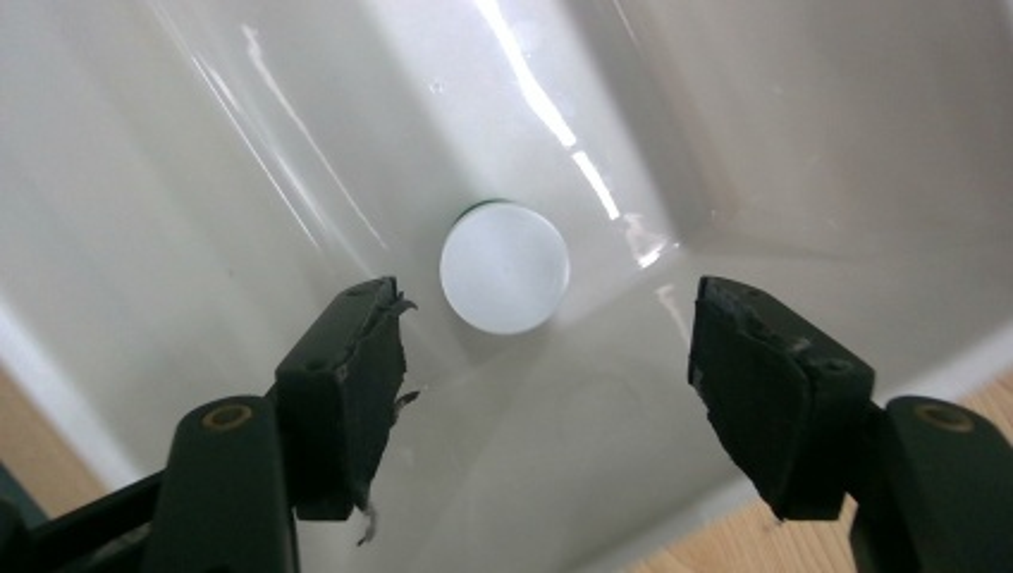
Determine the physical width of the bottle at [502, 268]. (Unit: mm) Roughly 41 mm
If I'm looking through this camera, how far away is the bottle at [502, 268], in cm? Roughly 16.0 cm
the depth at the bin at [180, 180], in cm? Roughly 15.5 cm
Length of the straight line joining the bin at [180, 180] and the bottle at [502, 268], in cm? Roughly 10.0 cm
